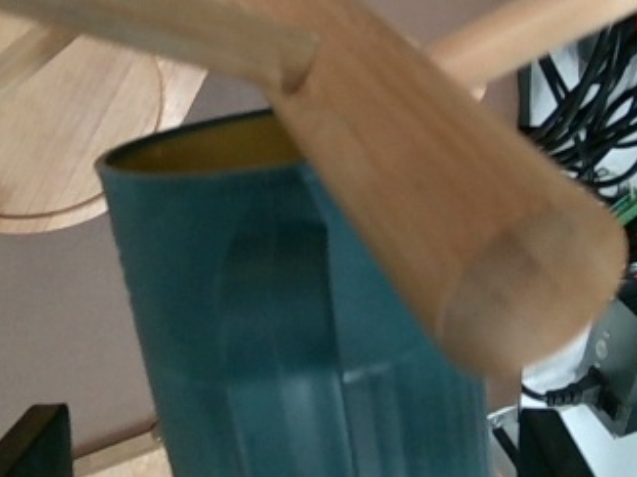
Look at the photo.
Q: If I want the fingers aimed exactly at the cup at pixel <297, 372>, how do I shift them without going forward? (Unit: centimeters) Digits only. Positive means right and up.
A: 0.4, 3.6
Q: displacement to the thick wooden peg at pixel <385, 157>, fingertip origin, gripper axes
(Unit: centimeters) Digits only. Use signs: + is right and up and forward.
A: 1.6, 6.9, -6.6
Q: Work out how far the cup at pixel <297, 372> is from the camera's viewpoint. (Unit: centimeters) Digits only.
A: 11.3
